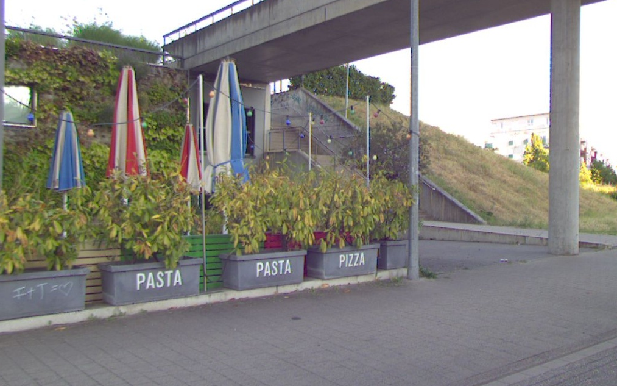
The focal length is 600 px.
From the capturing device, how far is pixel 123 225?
262 inches

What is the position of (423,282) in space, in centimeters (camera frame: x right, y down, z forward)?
(162, 120, 837)

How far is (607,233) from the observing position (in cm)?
1574

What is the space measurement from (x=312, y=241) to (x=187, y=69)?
50.2ft

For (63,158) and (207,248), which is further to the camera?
(63,158)

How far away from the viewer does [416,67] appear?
29.0 ft

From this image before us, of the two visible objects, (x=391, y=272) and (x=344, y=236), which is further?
(x=391, y=272)

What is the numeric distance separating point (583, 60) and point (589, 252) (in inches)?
150

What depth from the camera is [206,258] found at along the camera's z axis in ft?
24.1

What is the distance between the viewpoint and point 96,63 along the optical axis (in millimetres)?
20025

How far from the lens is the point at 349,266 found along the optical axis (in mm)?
8351

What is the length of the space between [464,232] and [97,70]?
12.7m

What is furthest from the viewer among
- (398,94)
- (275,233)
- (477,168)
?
(398,94)

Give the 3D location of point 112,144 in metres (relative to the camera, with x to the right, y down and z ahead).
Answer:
(-3.94, -0.95, 12.63)

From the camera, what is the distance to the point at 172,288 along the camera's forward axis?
6840 mm

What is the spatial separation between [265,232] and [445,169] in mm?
16748

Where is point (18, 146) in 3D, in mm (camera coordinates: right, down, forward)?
(-8546, -1349, 18651)

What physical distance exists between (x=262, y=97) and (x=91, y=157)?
23.2 ft

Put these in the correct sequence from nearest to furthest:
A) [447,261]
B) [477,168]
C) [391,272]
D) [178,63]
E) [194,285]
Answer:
[194,285]
[391,272]
[447,261]
[178,63]
[477,168]

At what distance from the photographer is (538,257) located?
11056 millimetres

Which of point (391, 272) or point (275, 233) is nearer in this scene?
point (275, 233)

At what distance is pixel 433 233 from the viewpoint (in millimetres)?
17033

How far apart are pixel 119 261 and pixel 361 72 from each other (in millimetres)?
24269
